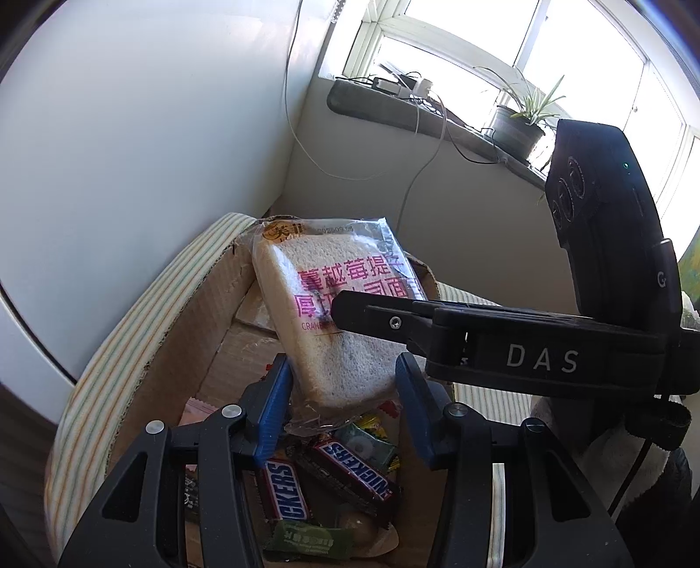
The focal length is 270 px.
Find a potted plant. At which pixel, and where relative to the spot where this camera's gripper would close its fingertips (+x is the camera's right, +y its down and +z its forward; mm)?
[516,131], offset (413, -416, 336)

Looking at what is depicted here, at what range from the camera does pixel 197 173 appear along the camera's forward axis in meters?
0.26

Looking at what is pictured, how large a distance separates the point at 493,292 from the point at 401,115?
0.56 meters

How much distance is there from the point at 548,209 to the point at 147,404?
82.2cm

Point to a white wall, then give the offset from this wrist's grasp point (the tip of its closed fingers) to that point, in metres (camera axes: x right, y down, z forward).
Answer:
(153,131), offset (-0.160, -0.168, 0.024)

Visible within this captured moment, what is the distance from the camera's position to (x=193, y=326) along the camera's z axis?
155 mm

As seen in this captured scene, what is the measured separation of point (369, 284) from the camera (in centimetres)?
13.2

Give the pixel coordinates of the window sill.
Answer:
(394, 105)

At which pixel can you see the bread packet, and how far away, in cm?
(338,364), 10.7 cm

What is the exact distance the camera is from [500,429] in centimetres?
6.5

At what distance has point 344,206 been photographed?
634 mm

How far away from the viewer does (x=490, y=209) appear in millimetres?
569

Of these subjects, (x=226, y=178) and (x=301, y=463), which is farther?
(x=226, y=178)

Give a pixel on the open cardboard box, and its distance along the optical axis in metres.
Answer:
[192,332], 0.155 metres

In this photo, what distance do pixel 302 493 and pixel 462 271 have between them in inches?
27.00

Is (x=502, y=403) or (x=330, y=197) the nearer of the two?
(x=502, y=403)

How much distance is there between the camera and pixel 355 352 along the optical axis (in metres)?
0.11

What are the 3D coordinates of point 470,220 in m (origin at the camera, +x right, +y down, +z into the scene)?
(0.309, -0.172, 0.597)

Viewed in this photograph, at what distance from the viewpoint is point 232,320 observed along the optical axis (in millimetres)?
205

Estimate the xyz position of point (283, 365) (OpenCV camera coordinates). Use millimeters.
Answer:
(-24, 30, 103)

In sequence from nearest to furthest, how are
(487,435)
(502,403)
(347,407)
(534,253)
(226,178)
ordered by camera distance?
(487,435) → (347,407) → (502,403) → (226,178) → (534,253)

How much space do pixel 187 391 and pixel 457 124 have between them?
639mm
